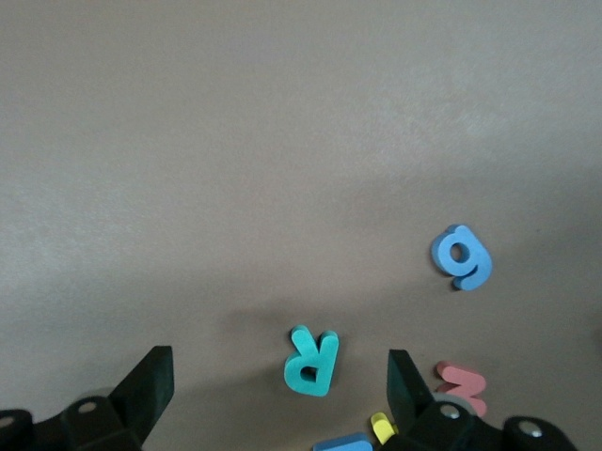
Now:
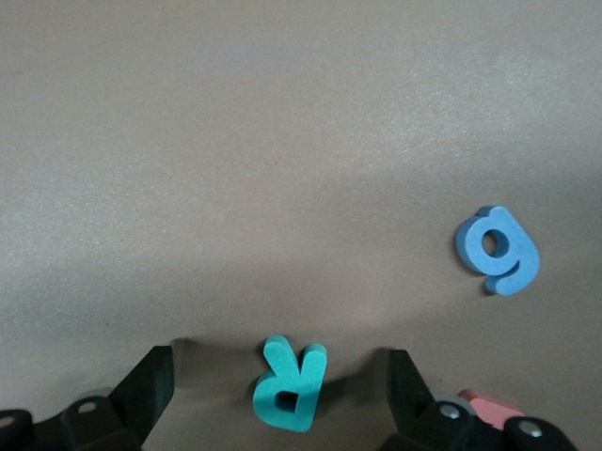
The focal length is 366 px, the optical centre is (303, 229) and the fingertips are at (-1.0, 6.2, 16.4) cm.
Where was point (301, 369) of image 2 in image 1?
[320, 350]
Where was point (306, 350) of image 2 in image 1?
[322, 336]
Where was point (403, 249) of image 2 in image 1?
[392, 258]
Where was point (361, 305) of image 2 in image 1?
[363, 301]
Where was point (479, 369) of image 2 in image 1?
[450, 346]
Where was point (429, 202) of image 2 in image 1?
[411, 222]
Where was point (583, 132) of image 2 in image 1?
[522, 168]
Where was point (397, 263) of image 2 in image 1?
[388, 268]
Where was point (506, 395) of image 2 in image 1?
[470, 364]
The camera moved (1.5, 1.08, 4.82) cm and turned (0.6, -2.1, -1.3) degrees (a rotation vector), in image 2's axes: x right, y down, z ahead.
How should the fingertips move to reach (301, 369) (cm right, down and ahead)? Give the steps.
In image 1: (320, 350)
Lens distortion: small
Corrected for the turn = (320, 350) rotated by (-0.6, 2.1, 1.3) degrees = (331, 355)
Parallax in x = 331 - 301 = 30 px
Pixels from centre = 331 - 303 = 28 px
Depth = (focal length * move right - pixels from centre * move ahead) / parallax = (366 * 1.5 - 28 * 4.82) / 30 = (549 - 134.96) / 30 = 414.04 / 30 = 13.8 cm
Right of the camera = (x - centre x) * depth / focal length = (301 - 303) * 13.8 / 366 = -0.1 cm
Down from the camera = (y - centre y) * depth / focal length = (369 - 229) * 13.8 / 366 = 5.3 cm
From the fingertips = (right, down, depth) - fingertips = (-0.1, 5.3, 13.8) - (-1.0, 6.2, 16.4) = (0.9, -0.9, -2.6) cm
Between the fingers? maybe
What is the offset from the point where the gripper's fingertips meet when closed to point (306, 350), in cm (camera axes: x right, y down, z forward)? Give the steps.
In image 1: (322, 336)
Lens distortion: small
Corrected for the turn = (322, 336) rotated by (-0.6, 2.1, 1.3) degrees = (333, 341)
Parallax in x = 333 - 306 = 27 px
Pixels from centre = 333 - 303 = 30 px
Depth = (focal length * move right - pixels from centre * move ahead) / parallax = (366 * 1.5 - 30 * 4.82) / 27 = (549 - 144.6) / 27 = 404.4 / 27 = 15.0 cm
Right of the camera = (x - centre x) * depth / focal length = (306 - 303) * 15.0 / 366 = 0.1 cm
Down from the camera = (y - centre y) * depth / focal length = (350 - 229) * 15.0 / 366 = 5.0 cm
From the fingertips = (right, down, depth) - fingertips = (0.1, 5.0, 15.0) - (-1.0, 6.2, 16.4) = (1.1, -1.2, -1.4) cm
Between the fingers? maybe
